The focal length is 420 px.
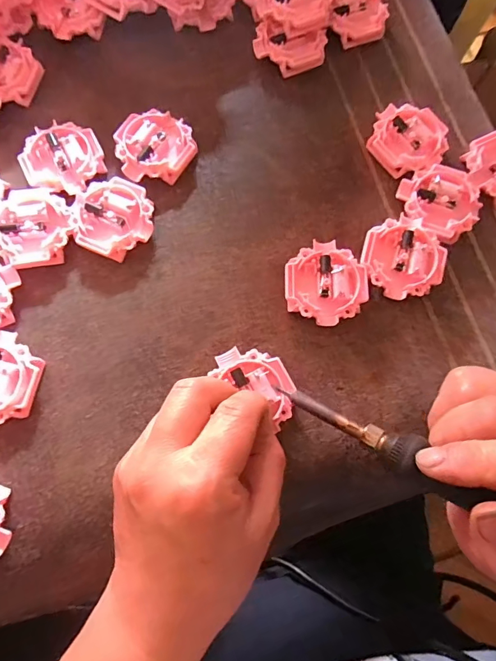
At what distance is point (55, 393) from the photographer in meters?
0.255

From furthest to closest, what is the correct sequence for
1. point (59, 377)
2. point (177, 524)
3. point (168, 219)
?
point (168, 219) > point (59, 377) > point (177, 524)

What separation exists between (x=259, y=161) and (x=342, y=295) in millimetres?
120

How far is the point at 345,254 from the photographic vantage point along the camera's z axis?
270mm

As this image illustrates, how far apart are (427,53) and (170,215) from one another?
0.805ft

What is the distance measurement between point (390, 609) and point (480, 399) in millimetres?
200

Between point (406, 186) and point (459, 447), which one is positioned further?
point (406, 186)

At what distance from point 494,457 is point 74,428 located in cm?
22.0

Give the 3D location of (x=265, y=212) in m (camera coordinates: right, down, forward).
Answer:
(0.012, -0.083, 0.292)

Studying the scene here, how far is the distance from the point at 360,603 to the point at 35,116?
0.433 meters

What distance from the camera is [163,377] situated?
260 mm

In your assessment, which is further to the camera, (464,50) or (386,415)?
(464,50)

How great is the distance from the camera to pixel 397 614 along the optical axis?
29.0cm

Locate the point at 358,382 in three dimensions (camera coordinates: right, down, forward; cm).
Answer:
(7.0, 3.3, 26.3)

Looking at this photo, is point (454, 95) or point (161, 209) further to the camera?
point (454, 95)

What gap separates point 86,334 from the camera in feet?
0.866

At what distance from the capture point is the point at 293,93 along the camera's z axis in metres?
0.321

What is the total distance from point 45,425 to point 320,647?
9.52 inches

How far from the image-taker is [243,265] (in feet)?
0.921

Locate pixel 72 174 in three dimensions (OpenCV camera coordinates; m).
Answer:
(-0.118, -0.105, 0.281)

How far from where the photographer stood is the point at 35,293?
0.270 metres

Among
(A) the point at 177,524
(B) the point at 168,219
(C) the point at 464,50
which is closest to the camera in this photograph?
(A) the point at 177,524

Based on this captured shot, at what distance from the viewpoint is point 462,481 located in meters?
0.171
